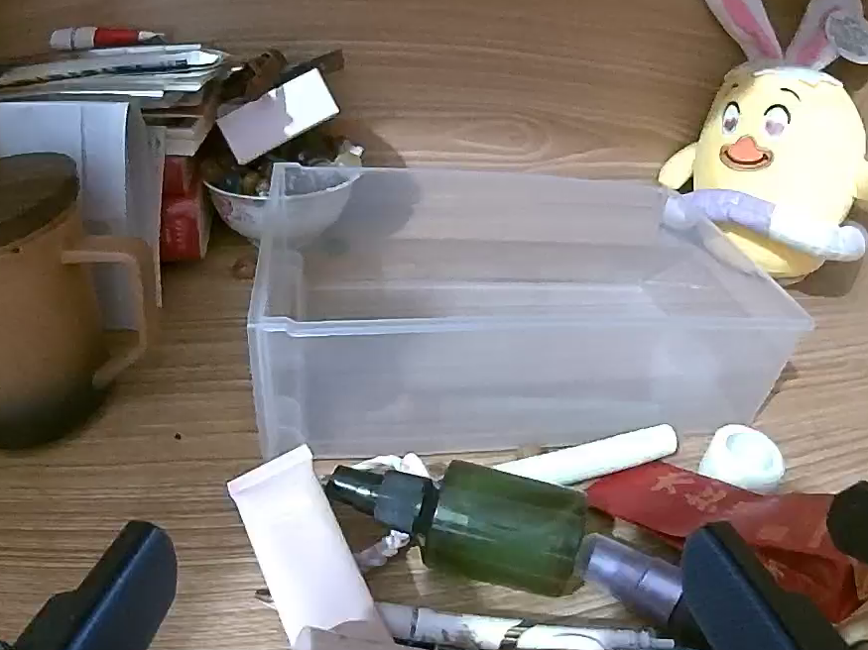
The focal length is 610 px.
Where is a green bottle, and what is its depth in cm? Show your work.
Location: (487, 525)
Edges: (443, 570), (470, 463)
Apparent span = sqrt((470 - 443)**2 + (570 - 463)**2) = 110 px
Actual span ~ 3.9 cm
Distance = focal length * actual span / apparent span = 610 * 3.9 / 110 = 21.6 cm
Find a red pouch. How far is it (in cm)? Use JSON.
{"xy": [675, 502], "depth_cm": 23.6}
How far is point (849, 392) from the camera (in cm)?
34.0
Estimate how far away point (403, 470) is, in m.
0.239
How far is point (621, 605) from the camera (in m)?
0.214
